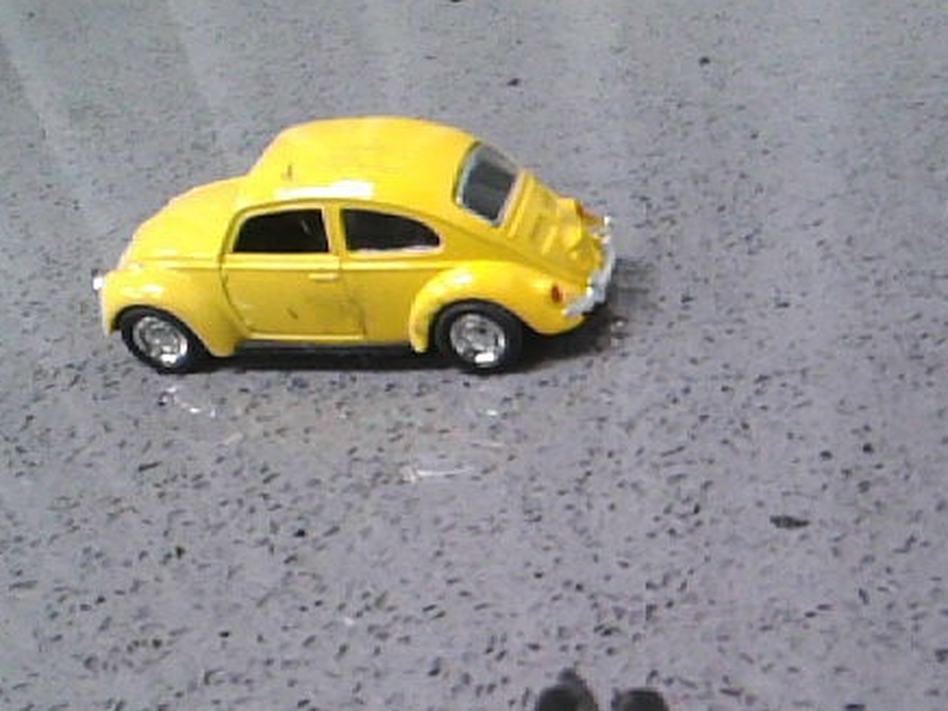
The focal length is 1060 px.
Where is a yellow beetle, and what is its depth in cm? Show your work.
Location: (372, 233)
Edge pixels: (131, 244), (612, 244)
Size in the image = 612 - 131 = 481 px
True size ≈ 10.1 cm
Distance from the camera = focal length × true size / size in the image = 1060 × 10.1 / 481 = 22.3 cm
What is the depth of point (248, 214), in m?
0.214
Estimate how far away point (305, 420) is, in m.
0.216
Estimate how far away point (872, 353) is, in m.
0.211
